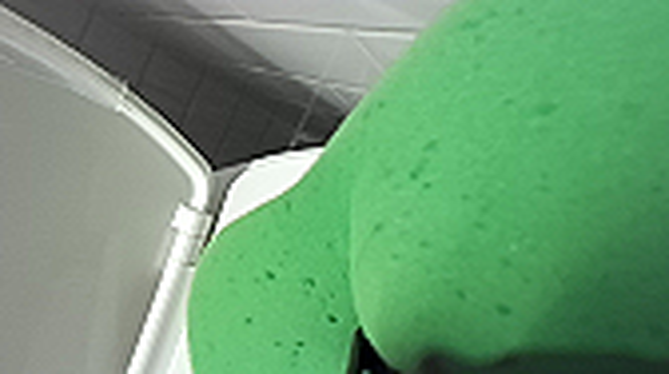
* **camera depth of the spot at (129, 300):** 11.4 inches.
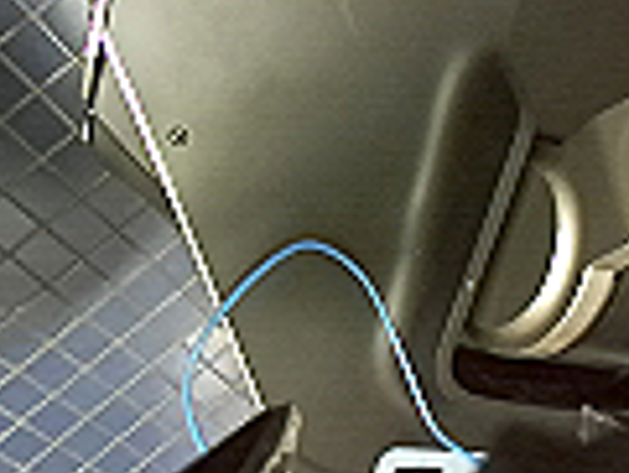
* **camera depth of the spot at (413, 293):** 11.2 inches.
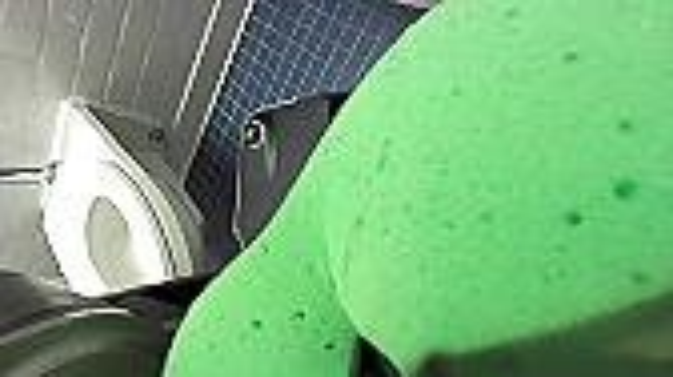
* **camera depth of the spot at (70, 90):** 34.5 inches.
